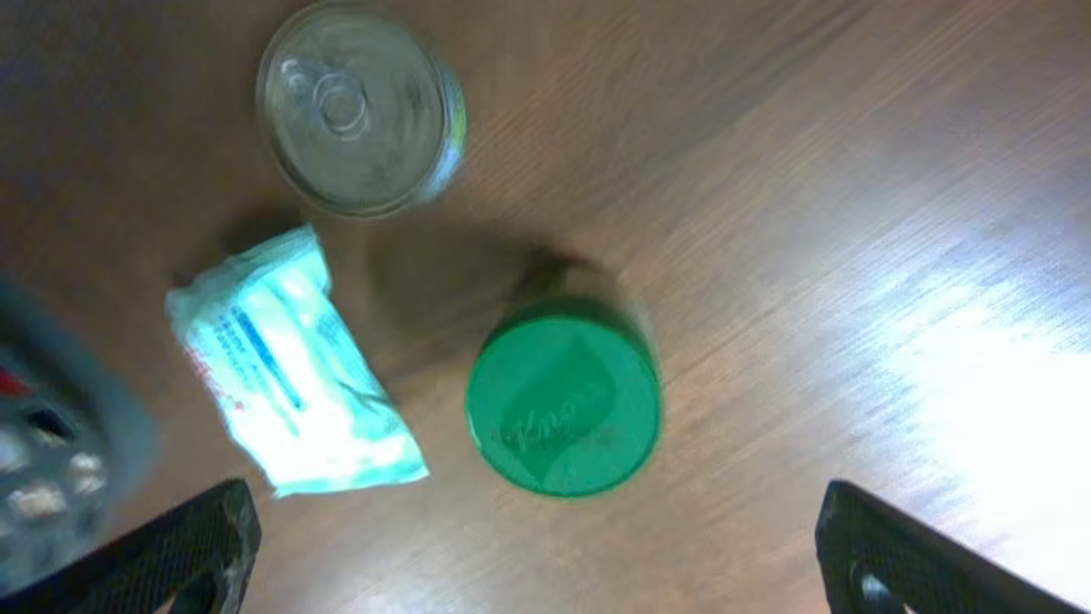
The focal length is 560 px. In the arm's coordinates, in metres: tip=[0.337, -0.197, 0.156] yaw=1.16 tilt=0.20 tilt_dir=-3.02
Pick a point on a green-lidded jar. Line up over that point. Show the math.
Green-lidded jar: pixel (566, 394)
Spot straight below the gripper: (569, 350)
Error right in the picture ~ -0.001 m
Error up in the picture ~ -0.016 m
Picture right, in the arm's axes = (cos(yaw), sin(yaw)) = (cos(1.16), sin(1.16)) = (0.399, 0.917)
Picture up, in the arm's axes = (-sin(yaw), cos(yaw)) = (-0.917, 0.399)
Move = error right * picture right + error up * picture up = -0.001 * (0.399, 0.917) + (-0.016) * (-0.917, 0.399) = (0.014, -0.007) m
Goal = tip + move = (0.337, -0.197) + (0.014, -0.007) = (0.351, -0.204) m
Distance to move = sqrt(0.014**2 + (-0.007)**2) = 0.016 m
Lined up to begin with (within 0.02 m)? 0.016 < 0.02, so yes
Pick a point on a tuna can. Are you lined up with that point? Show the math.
Tuna can: pixel (362, 110)
Spot straight below the gripper: (569, 350)
Error right in the picture ~ -0.085 m
Error up in the picture ~ 0.077 m
Picture right, in the arm's axes = (cos(yaw), sin(yaw)) = (cos(1.16), sin(1.16)) = (0.399, 0.917)
Picture up, in the arm's axes = (-sin(yaw), cos(yaw)) = (-0.917, 0.399)
Move = error right * picture right + error up * picture up = -0.085 * (0.399, 0.917) + 0.077 * (-0.917, 0.399) = (-0.105, -0.047) m
Goal = tip + move = (0.337, -0.197) + (-0.105, -0.047) = (0.232, -0.244) m
Distance to move = sqrt((-0.105)**2 + (-0.047)**2) = 0.115 m
Lined up (within 0.02 m)? 0.115 >= 0.02, so no
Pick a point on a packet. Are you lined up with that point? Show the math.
Packet: pixel (312, 418)
Spot straight below the gripper: (569, 350)
Error right in the picture ~ -0.115 m
Error up in the picture ~ -0.052 m
Picture right, in the arm's axes = (cos(yaw), sin(yaw)) = (cos(1.16), sin(1.16)) = (0.399, 0.917)
Picture up, in the arm's axes = (-sin(yaw), cos(yaw)) = (-0.917, 0.399)
Move = error right * picture right + error up * picture up = -0.115 * (0.399, 0.917) + (-0.052) * (-0.917, 0.399) = (0.002, -0.126) m
Goal = tip + move = (0.337, -0.197) + (0.002, -0.126) = (0.339, -0.323) m
Distance to move = sqrt(0.002**2 + (-0.126)**2) = 0.126 m
Lined up (within 0.02 m)? 0.126 >= 0.02, so no
